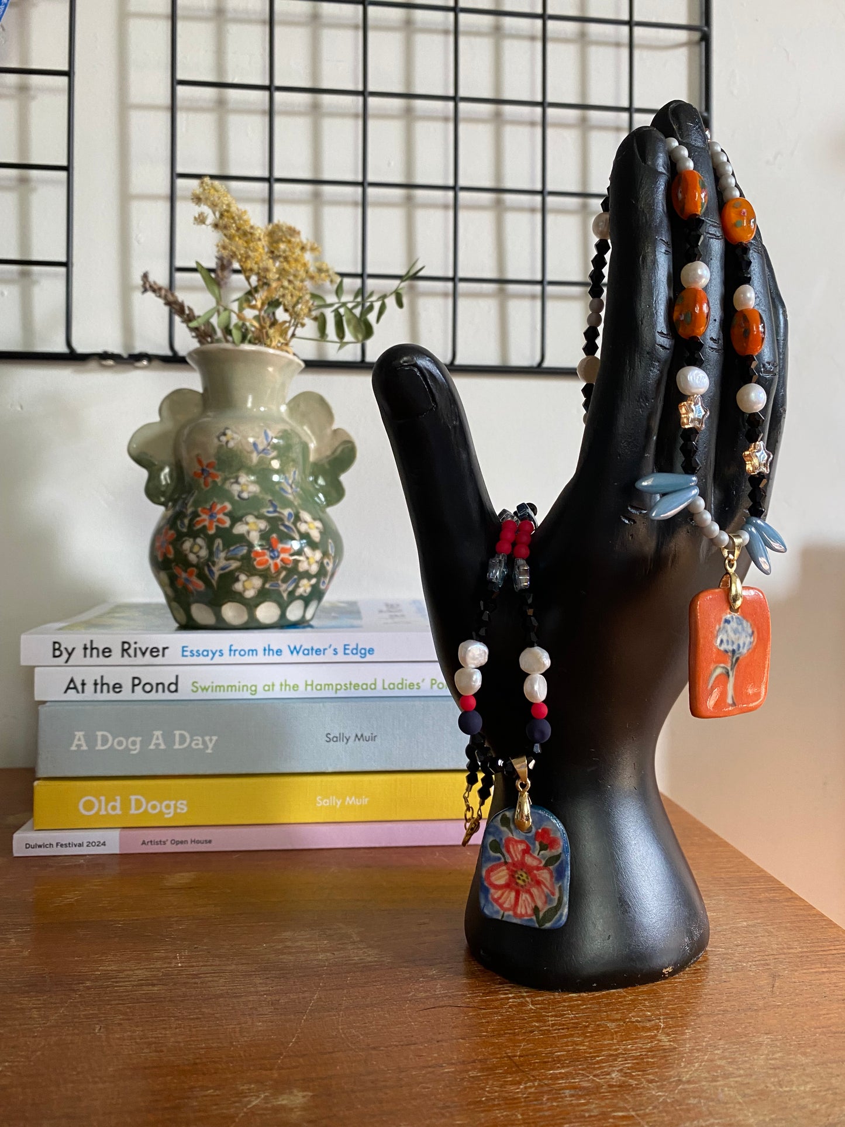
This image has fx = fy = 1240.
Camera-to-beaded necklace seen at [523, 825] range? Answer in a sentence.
Relative to the camera, the beaded necklace seen at [523, 825] sits at a depth of 36.6 cm.
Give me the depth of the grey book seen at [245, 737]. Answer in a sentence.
The z-distance from the camera to the grey book seen at [245, 737] is 46.4 cm.
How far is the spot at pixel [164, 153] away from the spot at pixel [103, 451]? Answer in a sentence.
The direct distance between the spot at pixel [164, 153] and the spot at pixel [103, 451] works out to 14.6 cm.
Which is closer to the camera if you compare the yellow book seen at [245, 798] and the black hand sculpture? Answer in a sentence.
Of the yellow book seen at [245, 798] and the black hand sculpture, the one in front from the camera's view is the black hand sculpture.
